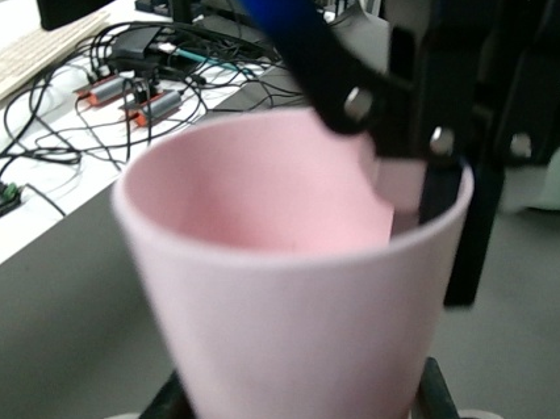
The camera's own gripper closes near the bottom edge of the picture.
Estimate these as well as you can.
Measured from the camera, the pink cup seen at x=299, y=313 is 8.5 centimetres away.
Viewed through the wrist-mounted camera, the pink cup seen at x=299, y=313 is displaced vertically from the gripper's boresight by 5.2 centimetres up.
